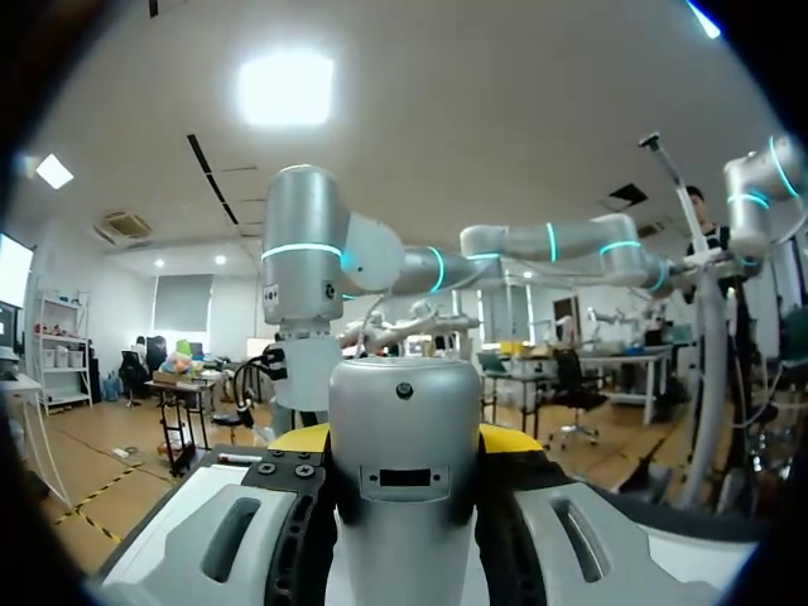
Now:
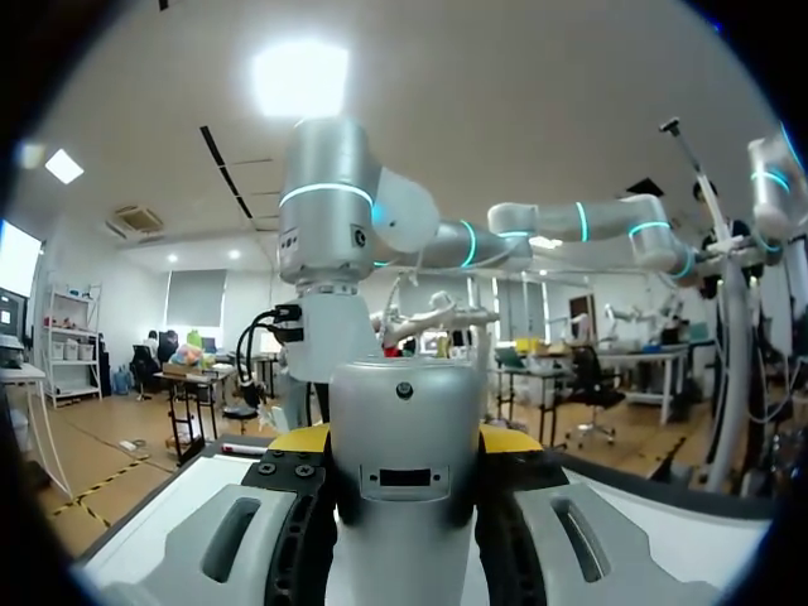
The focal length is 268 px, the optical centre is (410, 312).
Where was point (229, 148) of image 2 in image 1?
[215, 156]
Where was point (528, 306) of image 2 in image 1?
[511, 309]
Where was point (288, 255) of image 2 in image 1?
[271, 307]
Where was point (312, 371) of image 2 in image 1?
[295, 403]
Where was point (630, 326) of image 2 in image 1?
[614, 328]
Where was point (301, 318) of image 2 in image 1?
[284, 360]
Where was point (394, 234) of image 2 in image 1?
[362, 277]
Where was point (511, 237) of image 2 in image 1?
[481, 260]
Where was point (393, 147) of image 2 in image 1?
[376, 155]
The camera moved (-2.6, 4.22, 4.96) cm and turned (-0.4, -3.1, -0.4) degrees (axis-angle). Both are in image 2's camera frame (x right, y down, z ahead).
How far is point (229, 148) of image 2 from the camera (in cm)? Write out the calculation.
Same point in image 1: (215, 156)
Lens distortion: too large to triangulate
Estimated depth ≈ 161.5 cm
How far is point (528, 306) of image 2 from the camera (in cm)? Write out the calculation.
Same point in image 1: (511, 309)
Lens distortion: too large to triangulate
Estimated depth ≈ 470.5 cm
